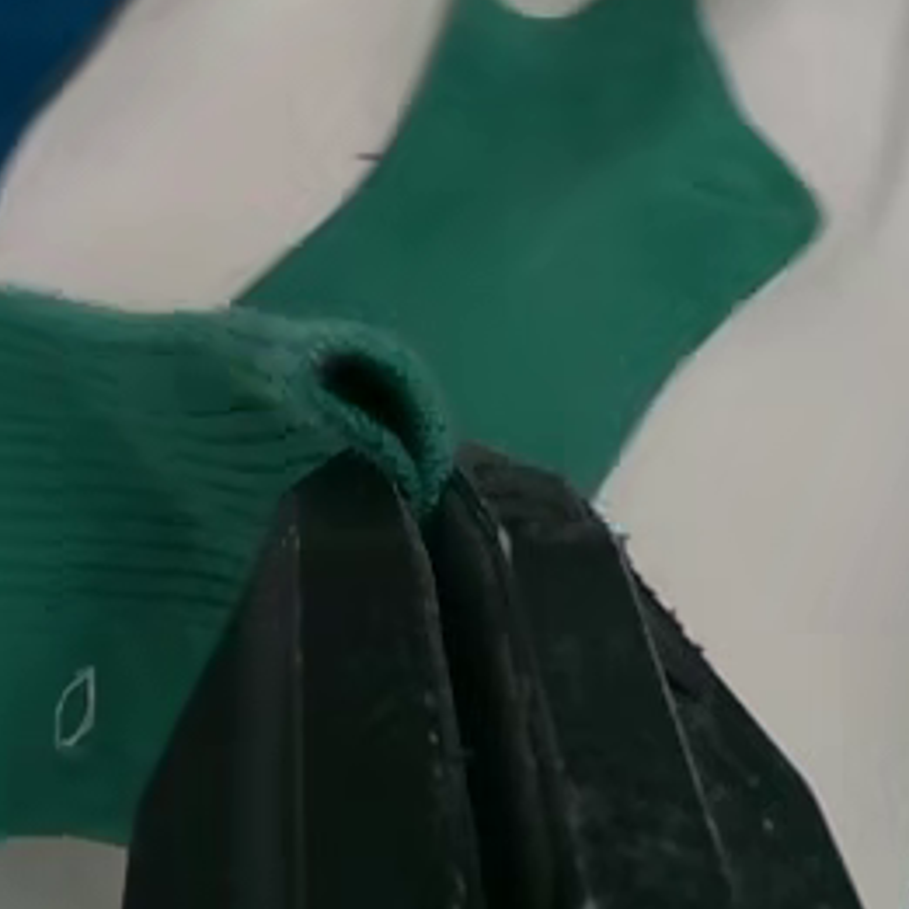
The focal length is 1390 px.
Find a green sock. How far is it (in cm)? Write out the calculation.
Location: (576, 200)
Opposite edges: (411, 106), (721, 319)
Apparent size = sqrt((721 - 411)^2 + (319 - 106)^2) = 376 px
Real size ≈ 8.0 cm
Depth = focal length * real size / apparent size = 1390 * 8.0 / 376 = 29.6 cm
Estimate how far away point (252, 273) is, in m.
0.277
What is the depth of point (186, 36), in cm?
30.9
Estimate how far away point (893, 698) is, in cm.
25.5
